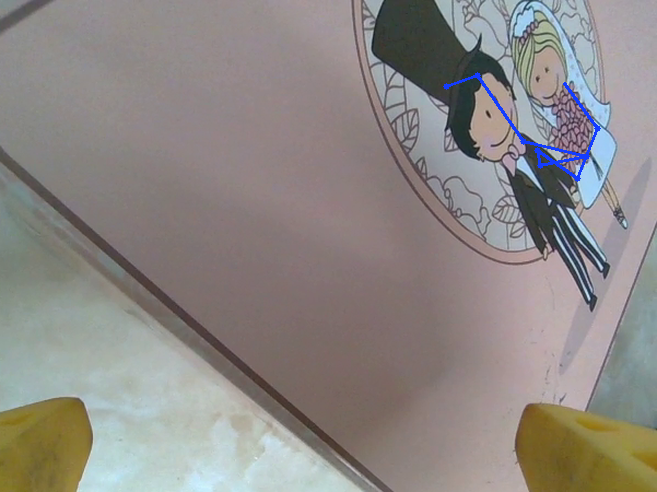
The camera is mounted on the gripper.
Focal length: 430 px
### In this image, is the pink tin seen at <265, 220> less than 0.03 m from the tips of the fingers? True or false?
false

